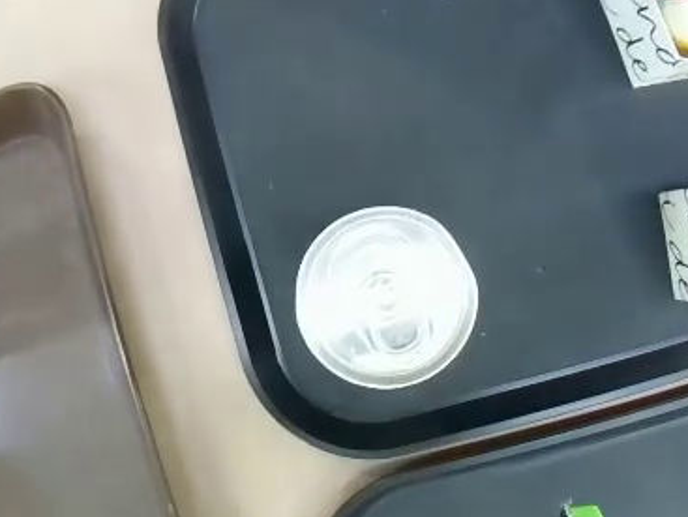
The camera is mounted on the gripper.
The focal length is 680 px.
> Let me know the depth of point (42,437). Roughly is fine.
about 32 centimeters
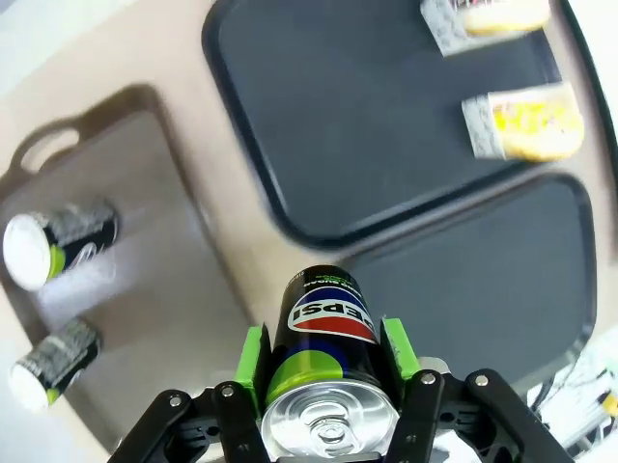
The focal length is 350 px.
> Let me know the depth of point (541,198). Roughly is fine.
about 32 centimeters
